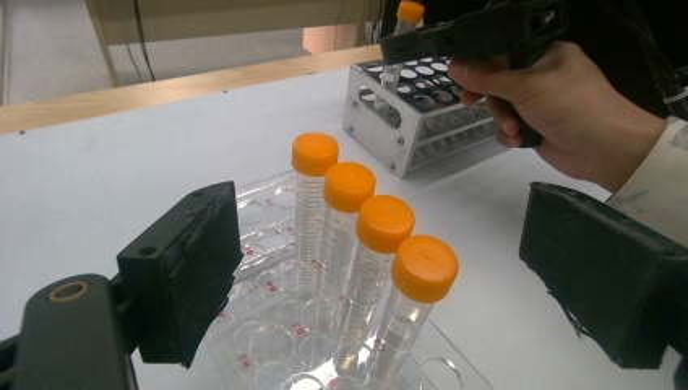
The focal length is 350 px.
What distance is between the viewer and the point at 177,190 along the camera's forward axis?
0.297 m

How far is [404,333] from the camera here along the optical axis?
135mm

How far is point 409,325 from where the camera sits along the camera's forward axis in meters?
0.130

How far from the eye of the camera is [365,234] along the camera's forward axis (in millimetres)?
128

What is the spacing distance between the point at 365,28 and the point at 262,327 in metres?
1.892

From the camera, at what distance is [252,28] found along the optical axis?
1.554 m

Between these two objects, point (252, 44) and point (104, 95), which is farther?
point (252, 44)

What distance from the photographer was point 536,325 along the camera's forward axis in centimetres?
23.8

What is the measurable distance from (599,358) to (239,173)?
30.5 cm

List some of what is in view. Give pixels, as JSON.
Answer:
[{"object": "clear plastic rack", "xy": [268, 342]}]

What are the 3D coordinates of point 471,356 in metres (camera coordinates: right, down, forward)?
(0.079, 0.101, 0.219)

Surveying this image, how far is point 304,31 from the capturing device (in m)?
2.317

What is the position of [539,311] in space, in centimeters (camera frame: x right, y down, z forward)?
(13.8, 8.2, 24.7)

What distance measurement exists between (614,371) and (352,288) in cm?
19.1

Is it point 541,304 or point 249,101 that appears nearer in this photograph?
point 541,304

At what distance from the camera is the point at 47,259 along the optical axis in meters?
0.236

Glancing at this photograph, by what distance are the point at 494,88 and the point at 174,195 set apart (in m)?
0.265

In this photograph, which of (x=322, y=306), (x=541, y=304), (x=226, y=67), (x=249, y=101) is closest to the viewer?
(x=322, y=306)
